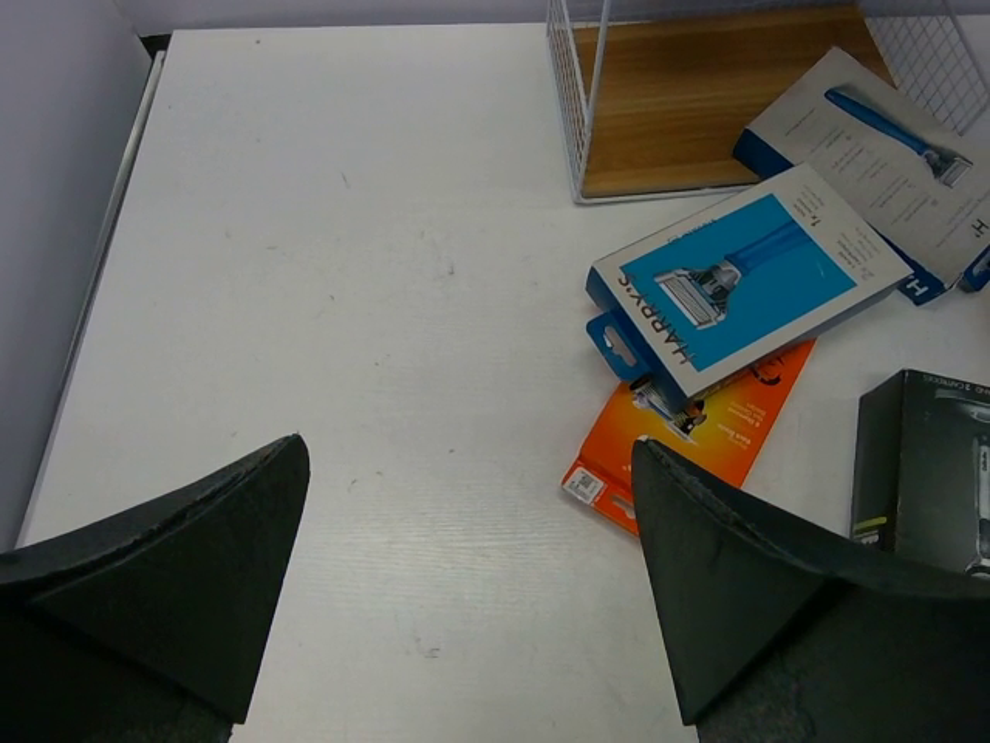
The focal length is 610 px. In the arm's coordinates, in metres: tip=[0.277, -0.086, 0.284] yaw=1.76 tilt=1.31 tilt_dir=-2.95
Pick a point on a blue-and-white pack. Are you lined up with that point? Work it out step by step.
Blue-and-white pack: pixel (706, 297)
Where the gripper would land, going straight down: (494, 574)
Error right in the image ≈ 0.140 m
Error up in the image ≈ 0.169 m
Image right, in the arm's axes = (cos(yaw), sin(yaw)) = (cos(1.76), sin(1.76)) = (-0.188, 0.982)
Image up, in the arm's axes = (-sin(yaw), cos(yaw)) = (-0.982, -0.188)
Move = error right * image right + error up * image up = 0.140 * (-0.188, 0.982) + 0.169 * (-0.982, -0.188) = (-0.192, 0.106) m
Goal = tip + move = (0.277, -0.086) + (-0.192, 0.106) = (0.085, 0.020) m
Distance to move = sqrt((-0.192)^2 + 0.106^2) = 0.219 m
Lined up (within 0.02 m)? 0.219 >= 0.02, so no
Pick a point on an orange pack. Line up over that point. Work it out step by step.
Orange pack: pixel (720, 432)
Where the gripper would land, going straight down: (494, 574)
Error right in the image ≈ 0.149 m
Error up in the image ≈ 0.088 m
Image right, in the arm's axes = (cos(yaw), sin(yaw)) = (cos(1.76), sin(1.76)) = (-0.188, 0.982)
Image up, in the arm's axes = (-sin(yaw), cos(yaw)) = (-0.982, -0.188)
Move = error right * image right + error up * image up = 0.149 * (-0.188, 0.982) + 0.088 * (-0.982, -0.188) = (-0.114, 0.130) m
Goal = tip + move = (0.277, -0.086) + (-0.114, 0.130) = (0.163, 0.044) m
Distance to move = sqrt((-0.114)^2 + 0.130^2) = 0.173 m
Lined up before moving (within 0.02 m)? 0.173 >= 0.02, so no
